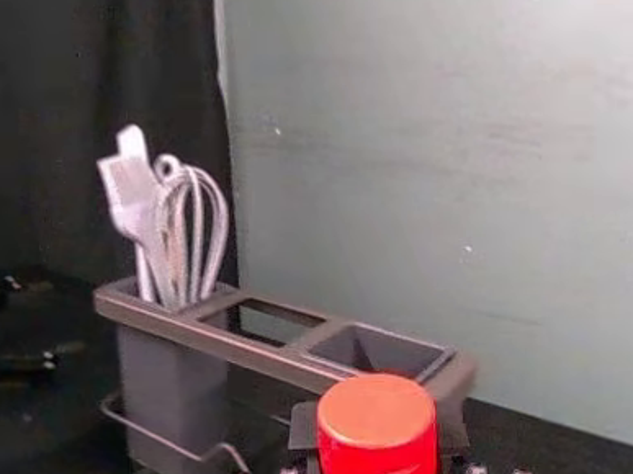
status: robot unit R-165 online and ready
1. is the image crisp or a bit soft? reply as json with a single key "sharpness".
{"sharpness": "a bit soft"}
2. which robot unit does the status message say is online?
the status message says unit R-165 is online.
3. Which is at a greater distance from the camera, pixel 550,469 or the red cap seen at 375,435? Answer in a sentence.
It would be pixel 550,469.
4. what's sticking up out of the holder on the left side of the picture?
a whisk and other pale utensils
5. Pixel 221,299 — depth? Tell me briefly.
Estimated at 0.396 m.
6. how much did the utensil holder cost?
i can't tell its price from a photo.
